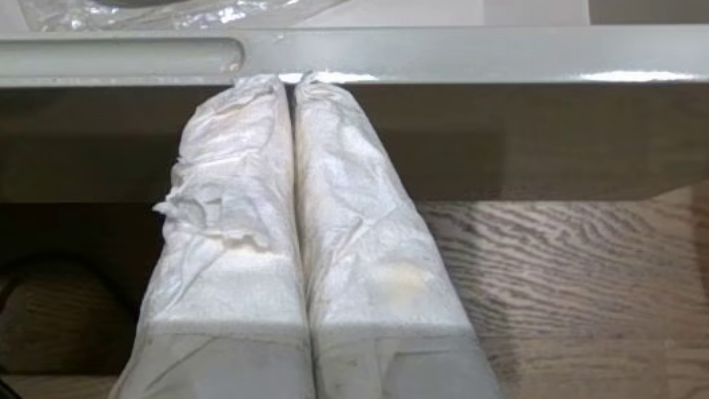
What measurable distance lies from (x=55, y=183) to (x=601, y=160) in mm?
230

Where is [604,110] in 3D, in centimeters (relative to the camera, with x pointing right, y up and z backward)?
(7.9, 2.9, -29.2)

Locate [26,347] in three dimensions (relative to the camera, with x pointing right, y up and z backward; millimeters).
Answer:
(-318, -145, -806)

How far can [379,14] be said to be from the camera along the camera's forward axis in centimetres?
47.6

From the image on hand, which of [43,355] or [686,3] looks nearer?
[686,3]

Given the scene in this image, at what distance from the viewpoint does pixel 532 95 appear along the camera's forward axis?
27.3 centimetres

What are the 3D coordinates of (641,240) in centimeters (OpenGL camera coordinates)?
(26.7, -3.8, -87.3)

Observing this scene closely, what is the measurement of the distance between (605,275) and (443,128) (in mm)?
600

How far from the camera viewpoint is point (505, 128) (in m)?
0.309

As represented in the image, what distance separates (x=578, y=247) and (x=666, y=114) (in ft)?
1.912

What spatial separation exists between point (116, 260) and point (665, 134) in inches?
24.11

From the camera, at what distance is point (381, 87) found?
26.1cm

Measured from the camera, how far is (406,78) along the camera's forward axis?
0.257 metres

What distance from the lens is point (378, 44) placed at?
0.849 ft

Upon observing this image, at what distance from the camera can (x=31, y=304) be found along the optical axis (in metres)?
0.813

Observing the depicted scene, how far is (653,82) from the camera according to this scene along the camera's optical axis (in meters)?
0.266

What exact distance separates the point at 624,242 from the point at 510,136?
0.591 m

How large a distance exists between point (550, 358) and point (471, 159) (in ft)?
1.765

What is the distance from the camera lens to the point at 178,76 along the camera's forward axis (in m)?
0.251
